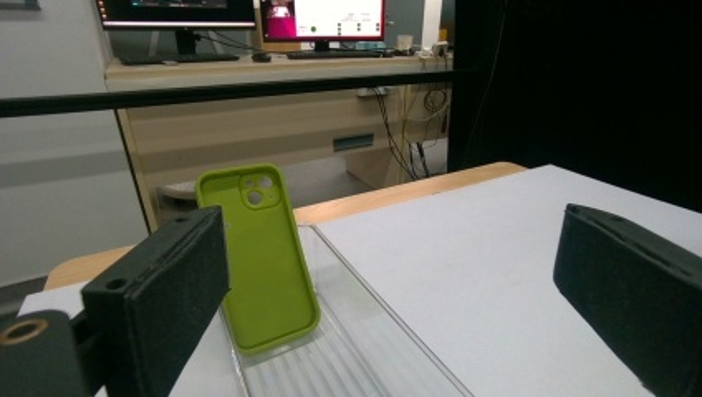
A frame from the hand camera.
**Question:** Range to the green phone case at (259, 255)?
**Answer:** 30.8 centimeters

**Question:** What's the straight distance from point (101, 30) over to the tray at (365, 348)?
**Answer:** 160.3 centimeters

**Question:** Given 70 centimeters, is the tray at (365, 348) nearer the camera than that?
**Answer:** yes

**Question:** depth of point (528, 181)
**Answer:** 61.4 centimeters

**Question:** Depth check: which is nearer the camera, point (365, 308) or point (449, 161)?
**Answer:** point (365, 308)

